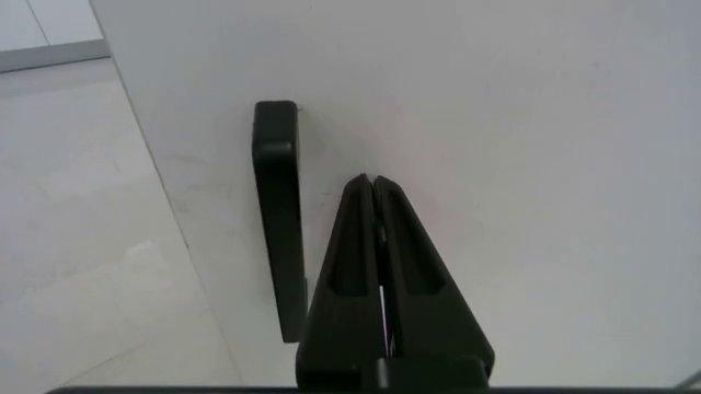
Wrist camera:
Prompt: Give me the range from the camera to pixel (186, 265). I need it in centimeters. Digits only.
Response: 81.7

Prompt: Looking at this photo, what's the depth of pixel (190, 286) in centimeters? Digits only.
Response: 77.4

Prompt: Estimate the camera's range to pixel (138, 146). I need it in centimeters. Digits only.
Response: 117.5

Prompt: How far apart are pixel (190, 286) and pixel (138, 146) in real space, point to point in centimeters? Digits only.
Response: 64.3

